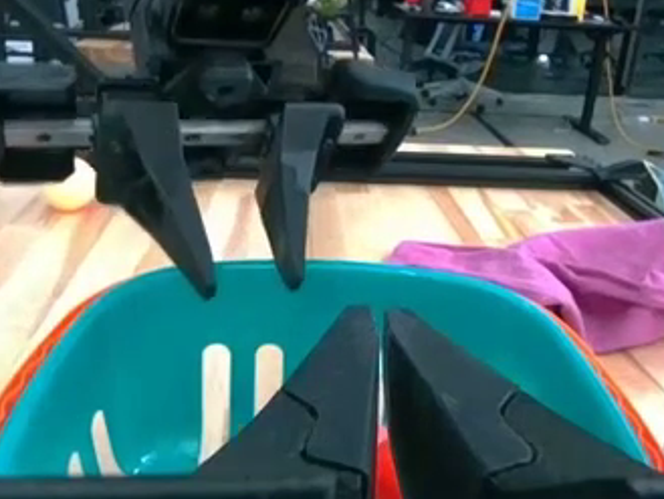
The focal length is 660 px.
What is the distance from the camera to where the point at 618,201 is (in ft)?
2.446

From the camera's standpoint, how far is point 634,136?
175.33 inches

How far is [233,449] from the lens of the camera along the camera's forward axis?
0.064 metres

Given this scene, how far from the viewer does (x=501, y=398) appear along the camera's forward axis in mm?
74

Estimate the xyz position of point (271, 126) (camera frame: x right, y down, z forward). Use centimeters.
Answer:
(-2.7, -5.5, 29.2)

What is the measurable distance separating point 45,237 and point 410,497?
55.7 centimetres

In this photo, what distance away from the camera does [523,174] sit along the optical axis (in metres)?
0.792

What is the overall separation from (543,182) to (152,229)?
62.3 cm

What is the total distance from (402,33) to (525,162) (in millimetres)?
3565

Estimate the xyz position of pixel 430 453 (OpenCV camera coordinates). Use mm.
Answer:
(12, 24, 78)

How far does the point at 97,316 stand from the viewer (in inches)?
11.46

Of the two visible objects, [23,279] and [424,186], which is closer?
[23,279]

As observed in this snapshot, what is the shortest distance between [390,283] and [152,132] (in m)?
0.132

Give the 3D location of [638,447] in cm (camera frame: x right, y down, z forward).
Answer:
(10.9, 7.0, 23.5)

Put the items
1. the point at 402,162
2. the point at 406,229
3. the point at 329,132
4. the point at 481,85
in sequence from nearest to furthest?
1. the point at 329,132
2. the point at 406,229
3. the point at 402,162
4. the point at 481,85

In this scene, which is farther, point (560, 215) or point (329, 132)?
point (560, 215)

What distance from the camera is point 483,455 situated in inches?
2.48

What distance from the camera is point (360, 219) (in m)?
0.660

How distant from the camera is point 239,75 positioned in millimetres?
282

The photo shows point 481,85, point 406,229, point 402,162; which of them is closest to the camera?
point 406,229

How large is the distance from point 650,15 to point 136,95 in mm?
4614

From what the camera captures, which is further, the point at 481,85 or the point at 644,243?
the point at 481,85

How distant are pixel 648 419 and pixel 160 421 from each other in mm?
280
